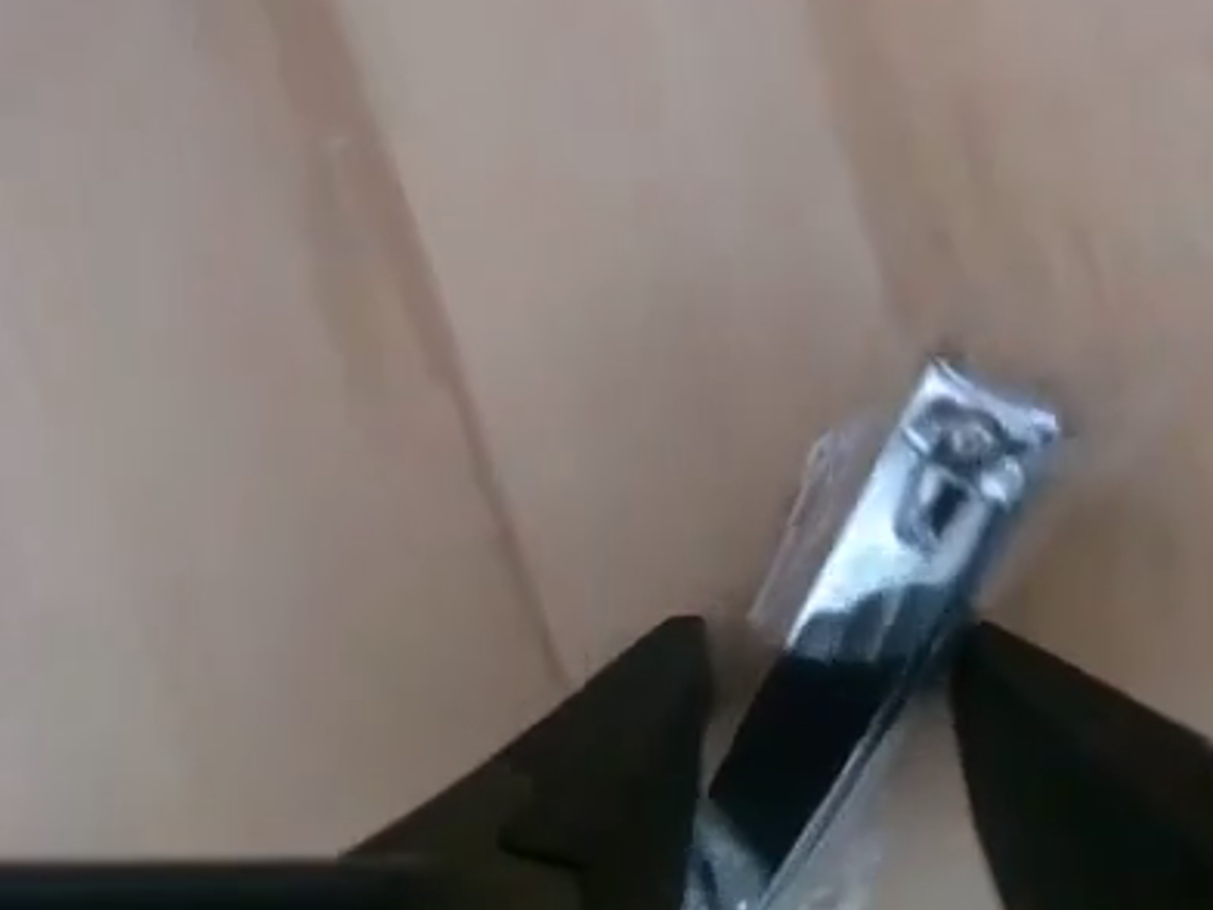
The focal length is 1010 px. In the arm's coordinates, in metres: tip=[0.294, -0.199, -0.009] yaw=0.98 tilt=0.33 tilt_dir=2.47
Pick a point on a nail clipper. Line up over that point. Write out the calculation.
Nail clipper: pixel (874, 602)
Going straight down, the gripper lands at: (834, 672)
Gap right in the image ~ 0.002 m
Gap up in the image ~ 0.009 m
Image right, in the arm's axes = (cos(yaw), sin(yaw)) = (cos(0.98), sin(0.98)) = (0.557, 0.830)
Image up, in the arm's axes = (-sin(yaw), cos(yaw)) = (-0.830, 0.557)
Move = gap right * image right + gap up * image up = 0.002 * (0.557, 0.830) + 0.009 * (-0.830, 0.557) = (-0.006, 0.007) m
Target = tip + move = (0.294, -0.199) + (-0.006, 0.007) = (0.288, -0.192) m
Length of the move = sqrt((-0.006)**2 + 0.007**2) = 0.009 m
Lined up before the move (within 0.02 m)? 0.009 < 0.02, so yes
